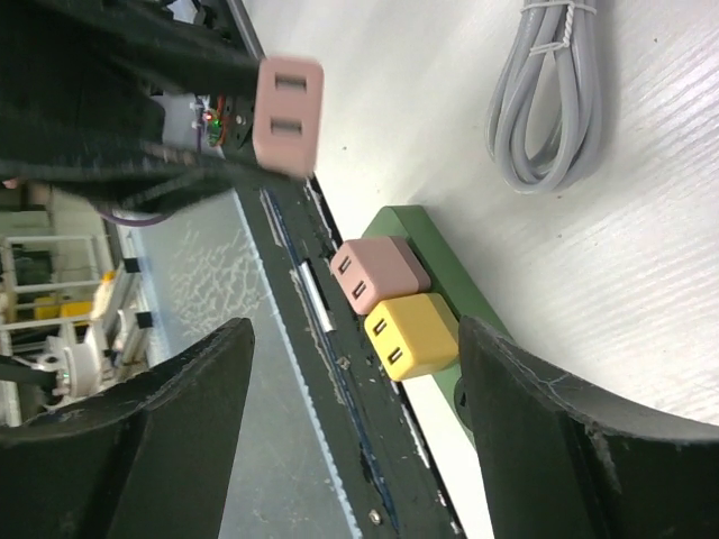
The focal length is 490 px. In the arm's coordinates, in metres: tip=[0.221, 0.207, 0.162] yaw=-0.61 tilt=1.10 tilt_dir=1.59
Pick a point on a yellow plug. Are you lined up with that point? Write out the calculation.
Yellow plug: at (411, 325)
Where the gripper would land if it went straight down: (582, 287)
Error right in the picture ≈ -0.058 m
Error up in the picture ≈ -0.020 m
Picture right, in the arm's axes = (cos(yaw), sin(yaw)) = (cos(-0.61), sin(-0.61)) = (0.820, -0.573)
Picture up, in the arm's axes = (-sin(yaw), cos(yaw)) = (0.573, 0.820)
Move = error right × picture right + error up × picture up = -0.058 × (0.820, -0.573) + (-0.020) × (0.573, 0.820) = (-0.059, 0.017) m
Target = tip + move = (0.221, 0.207) + (-0.059, 0.017) = (0.162, 0.224) m
Length of the move = √((-0.059)² + 0.017²) = 0.061 m
Lined up (within 0.02 m)? 0.061 ≥ 0.02, so no
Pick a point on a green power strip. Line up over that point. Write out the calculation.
Green power strip: at (401, 221)
Where the gripper would land if it went straight down: (582, 287)
Error right in the picture ≈ -0.104 m
Error up in the picture ≈ 0.035 m
Picture right, in the arm's axes = (cos(yaw), sin(yaw)) = (cos(-0.61), sin(-0.61)) = (0.820, -0.573)
Picture up, in the arm's axes = (-sin(yaw), cos(yaw)) = (0.573, 0.820)
Move = error right × picture right + error up × picture up = -0.104 × (0.820, -0.573) + 0.035 × (0.573, 0.820) = (-0.065, 0.088) m
Target = tip + move = (0.221, 0.207) + (-0.065, 0.088) = (0.156, 0.295) m
Length of the move = √((-0.065)² + 0.088²) = 0.109 m
Already lined up (within 0.02 m)? 0.109 ≥ 0.02, so no
